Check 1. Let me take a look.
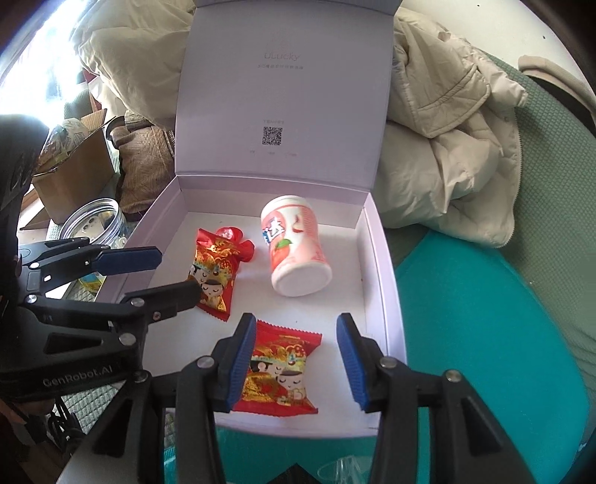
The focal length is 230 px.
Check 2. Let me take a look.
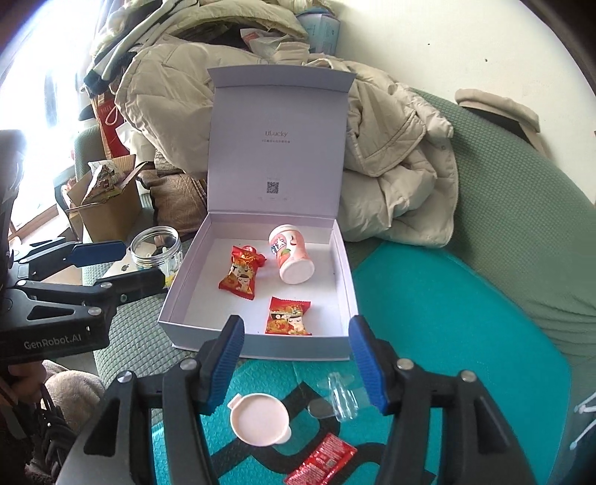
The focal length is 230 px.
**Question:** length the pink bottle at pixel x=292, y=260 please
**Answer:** about 3.7 inches

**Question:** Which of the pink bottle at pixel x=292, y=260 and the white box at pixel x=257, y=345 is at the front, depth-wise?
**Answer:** the white box

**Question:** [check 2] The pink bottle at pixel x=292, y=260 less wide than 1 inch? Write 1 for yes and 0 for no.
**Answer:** 0

